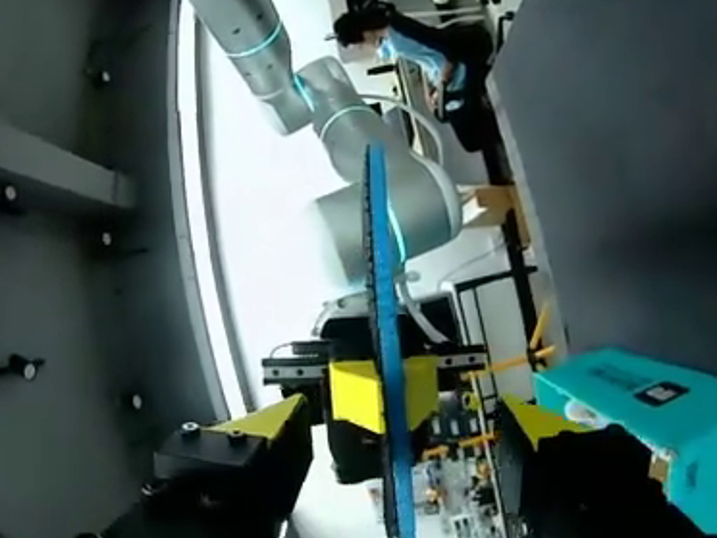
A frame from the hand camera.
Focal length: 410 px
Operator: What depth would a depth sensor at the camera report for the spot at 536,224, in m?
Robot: The depth is 0.88 m.
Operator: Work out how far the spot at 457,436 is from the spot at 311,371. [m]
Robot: Estimated: 2.83 m.
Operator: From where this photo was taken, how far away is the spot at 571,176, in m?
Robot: Roughly 0.65 m from the viewpoint.
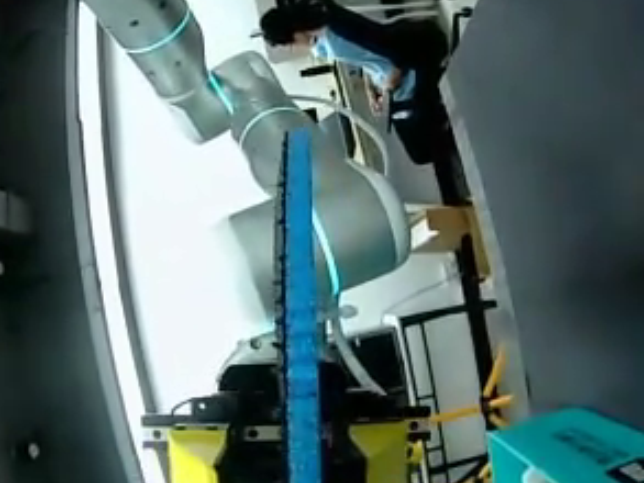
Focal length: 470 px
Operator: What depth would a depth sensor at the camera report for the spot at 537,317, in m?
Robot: The depth is 0.73 m.
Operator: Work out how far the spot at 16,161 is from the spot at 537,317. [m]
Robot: Estimated: 3.58 m.
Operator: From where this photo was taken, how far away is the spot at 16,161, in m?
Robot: Roughly 2.97 m from the viewpoint.
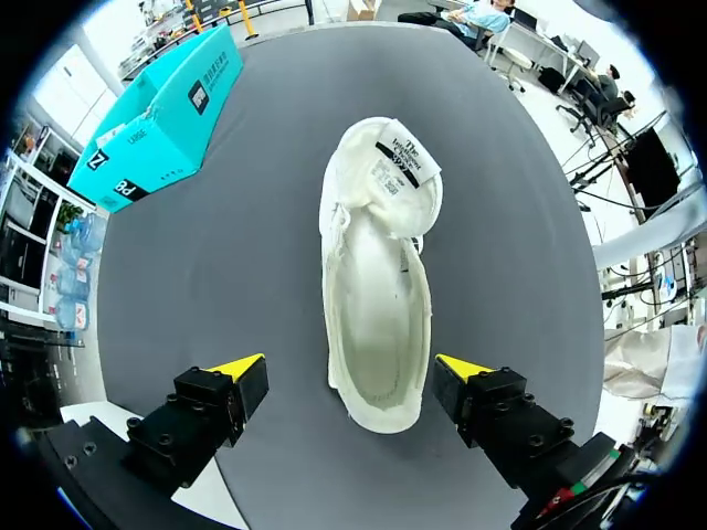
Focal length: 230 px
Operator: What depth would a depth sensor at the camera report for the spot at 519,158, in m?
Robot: The depth is 0.29 m.
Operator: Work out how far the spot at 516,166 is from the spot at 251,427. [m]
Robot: Estimated: 0.54 m.
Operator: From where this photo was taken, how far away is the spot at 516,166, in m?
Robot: Roughly 0.29 m from the viewpoint.
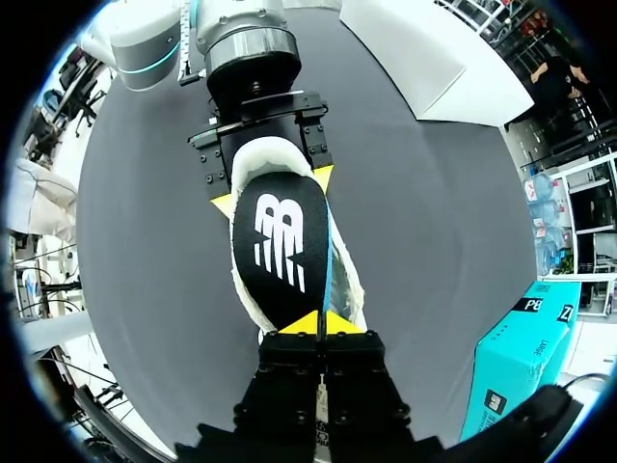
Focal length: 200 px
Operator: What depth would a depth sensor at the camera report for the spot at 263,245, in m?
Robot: The depth is 0.11 m.
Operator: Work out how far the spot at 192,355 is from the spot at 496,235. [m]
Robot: Estimated: 0.51 m.
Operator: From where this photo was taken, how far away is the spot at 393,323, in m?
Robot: Roughly 0.23 m from the viewpoint.
